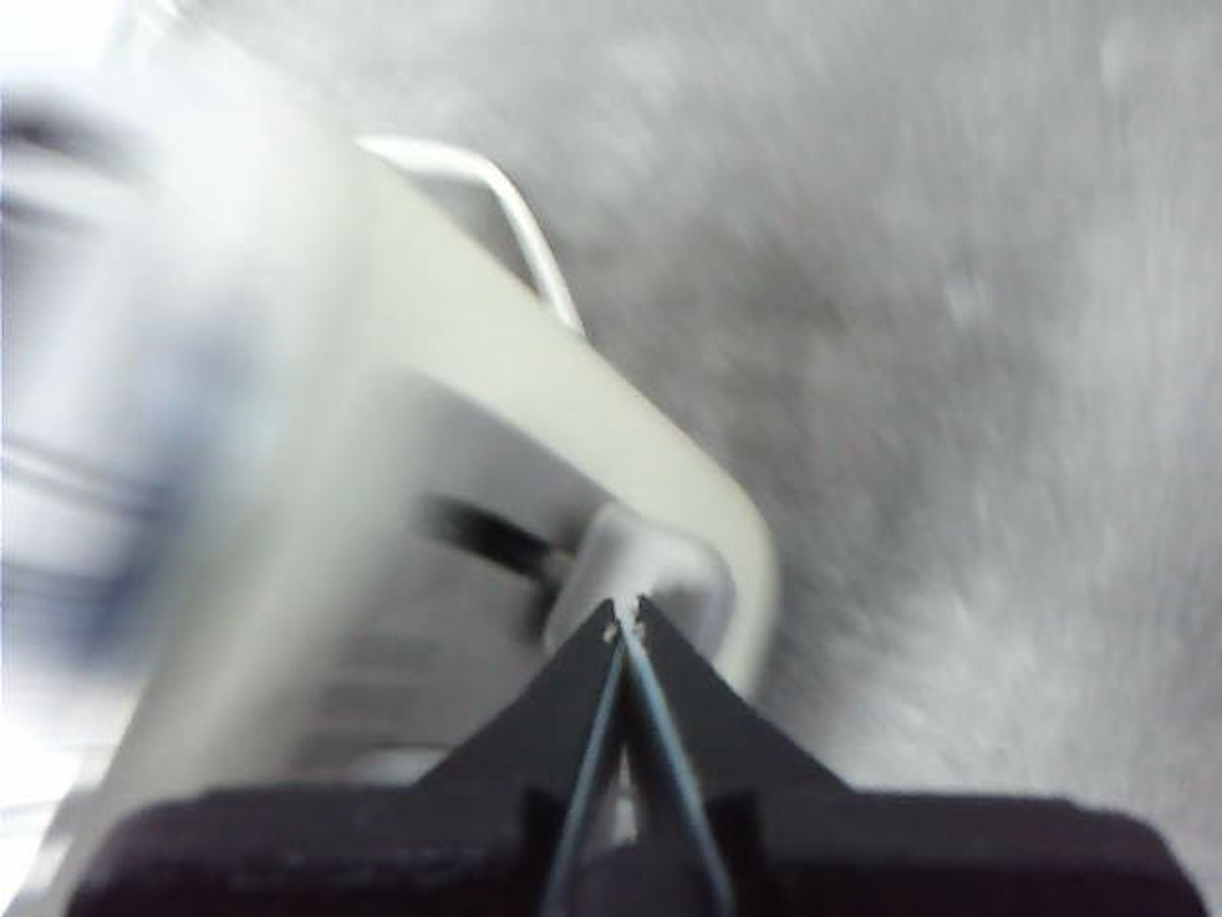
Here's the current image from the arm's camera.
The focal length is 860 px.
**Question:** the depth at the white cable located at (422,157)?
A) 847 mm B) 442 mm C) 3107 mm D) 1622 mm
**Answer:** B

